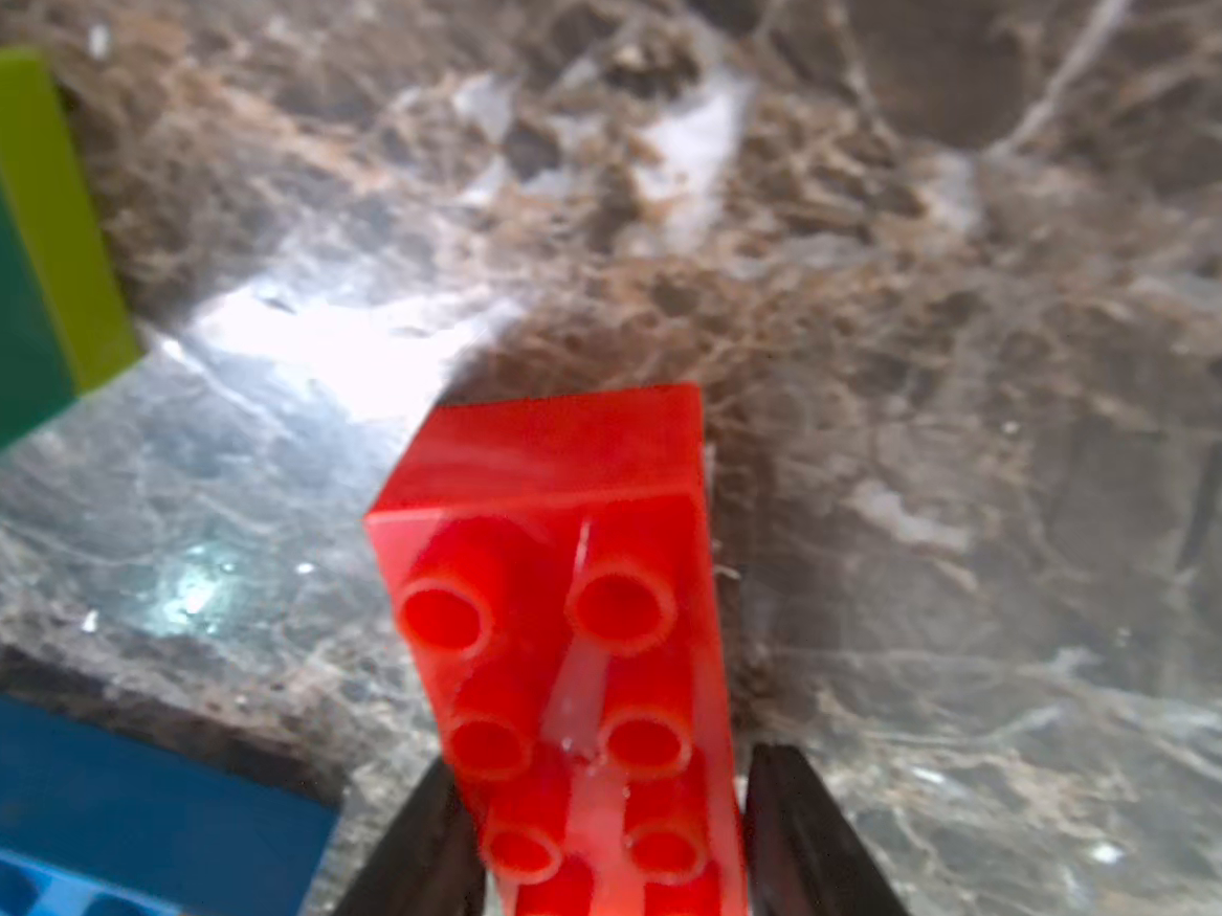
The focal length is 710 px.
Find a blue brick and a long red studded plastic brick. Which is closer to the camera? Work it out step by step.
Blue brick: pixel (31, 839), depth: about 10.0 cm
Long red studded plastic brick: pixel (534, 524), depth: about 6.7 cm
Compare the depths: 6.7 < 10.0
Answer: long red studded plastic brick
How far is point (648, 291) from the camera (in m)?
0.074
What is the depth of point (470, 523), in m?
0.067
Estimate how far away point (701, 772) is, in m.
0.079
